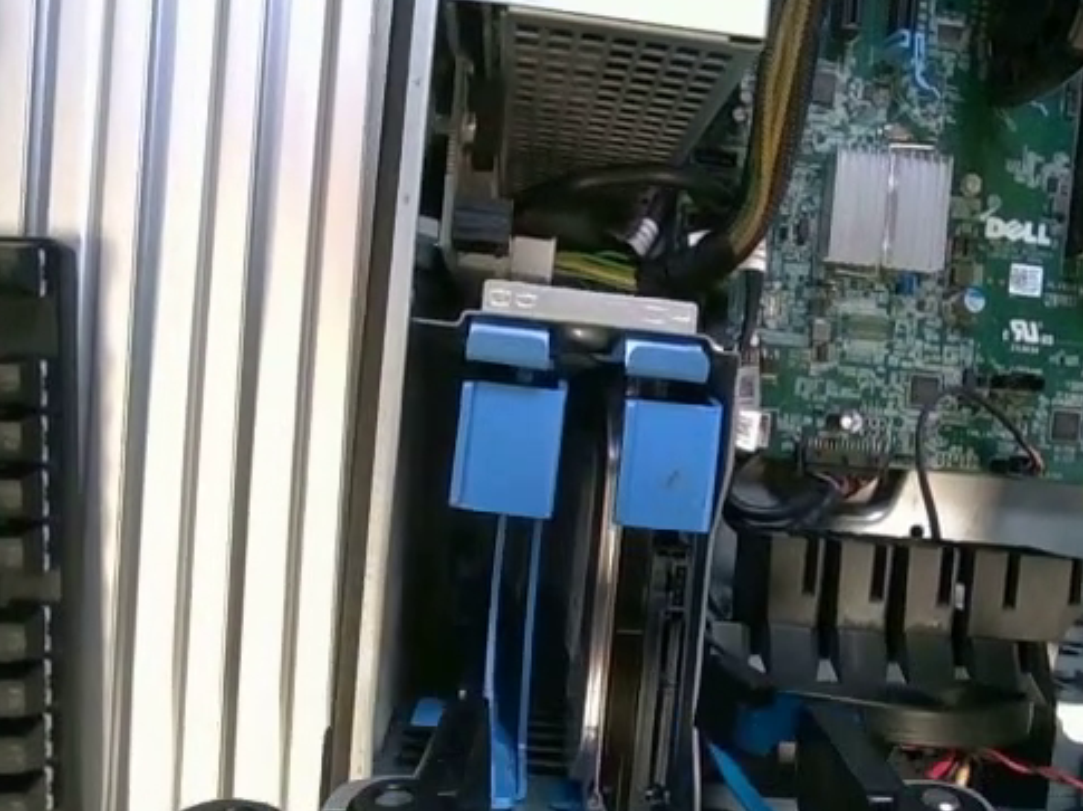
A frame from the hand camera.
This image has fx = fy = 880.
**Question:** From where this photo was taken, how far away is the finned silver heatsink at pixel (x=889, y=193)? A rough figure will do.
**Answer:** Maybe 32 cm.

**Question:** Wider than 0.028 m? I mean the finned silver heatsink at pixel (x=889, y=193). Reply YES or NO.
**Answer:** YES

